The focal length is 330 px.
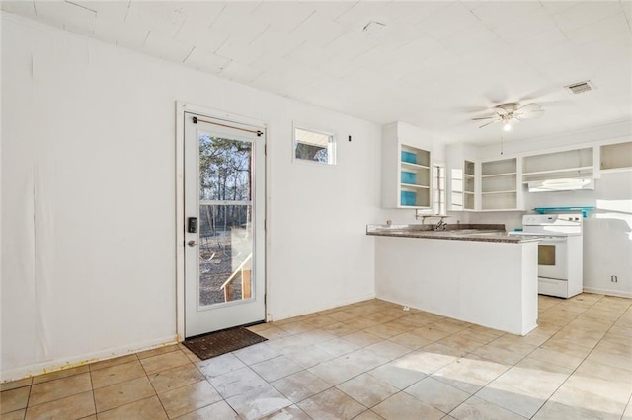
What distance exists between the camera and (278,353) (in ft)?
9.35

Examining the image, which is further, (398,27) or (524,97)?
(524,97)

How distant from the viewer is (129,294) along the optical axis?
282 cm

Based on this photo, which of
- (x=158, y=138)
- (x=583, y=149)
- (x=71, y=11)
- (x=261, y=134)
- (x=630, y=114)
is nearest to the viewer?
(x=71, y=11)

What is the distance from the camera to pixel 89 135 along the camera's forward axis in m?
2.65

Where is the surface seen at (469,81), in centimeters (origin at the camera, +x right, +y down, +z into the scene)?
(158, -133, 337)

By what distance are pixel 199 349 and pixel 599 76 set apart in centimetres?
465

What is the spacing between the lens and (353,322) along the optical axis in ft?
12.1

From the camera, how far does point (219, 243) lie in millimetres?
3365

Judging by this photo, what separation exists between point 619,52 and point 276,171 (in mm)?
3322

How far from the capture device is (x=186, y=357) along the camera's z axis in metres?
2.76

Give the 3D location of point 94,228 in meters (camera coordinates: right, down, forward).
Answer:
(-1.81, 0.15, 2.67)

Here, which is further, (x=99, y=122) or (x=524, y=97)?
(x=524, y=97)

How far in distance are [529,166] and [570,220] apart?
127 cm

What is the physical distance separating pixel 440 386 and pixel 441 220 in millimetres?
4206

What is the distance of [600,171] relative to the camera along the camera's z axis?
4.98 m

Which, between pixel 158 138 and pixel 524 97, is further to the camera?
pixel 524 97

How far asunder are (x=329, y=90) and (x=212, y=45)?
1364mm

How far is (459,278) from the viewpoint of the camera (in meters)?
3.84

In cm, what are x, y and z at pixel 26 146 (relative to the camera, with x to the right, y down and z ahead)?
(-213, -47, 240)

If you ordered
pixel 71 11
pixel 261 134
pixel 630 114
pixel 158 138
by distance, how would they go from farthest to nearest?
pixel 630 114 > pixel 261 134 > pixel 158 138 > pixel 71 11

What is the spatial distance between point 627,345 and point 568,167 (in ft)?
11.1

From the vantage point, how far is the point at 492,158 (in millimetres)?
6199
